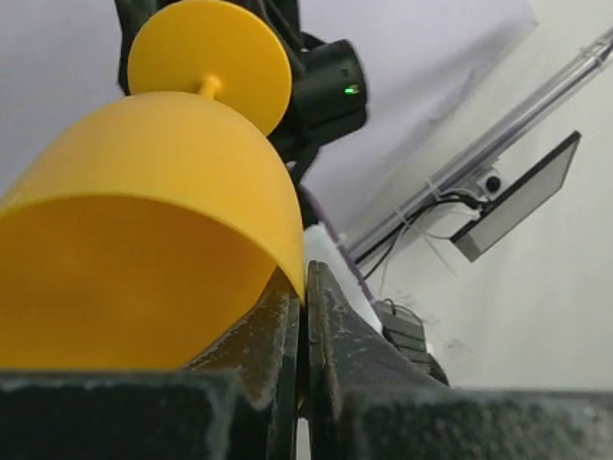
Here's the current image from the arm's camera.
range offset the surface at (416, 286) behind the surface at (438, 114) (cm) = 19.6
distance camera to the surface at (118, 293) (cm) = 17.0
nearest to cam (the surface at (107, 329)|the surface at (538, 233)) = surface at (107, 329)
